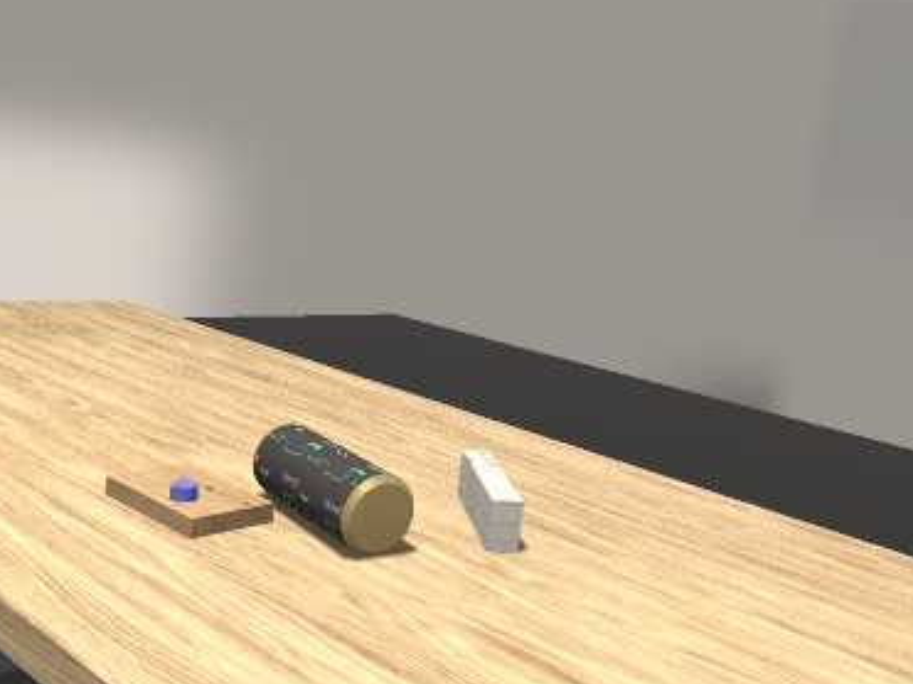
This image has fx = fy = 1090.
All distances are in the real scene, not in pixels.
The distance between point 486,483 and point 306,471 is 12.5 cm.
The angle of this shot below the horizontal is 9°.
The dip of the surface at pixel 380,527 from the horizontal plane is 90°.
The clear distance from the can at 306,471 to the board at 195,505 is 0.9 cm.
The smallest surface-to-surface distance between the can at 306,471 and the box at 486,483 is 5.3 cm.
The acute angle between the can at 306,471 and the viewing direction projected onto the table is 37°.
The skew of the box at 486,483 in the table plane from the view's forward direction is 10°.
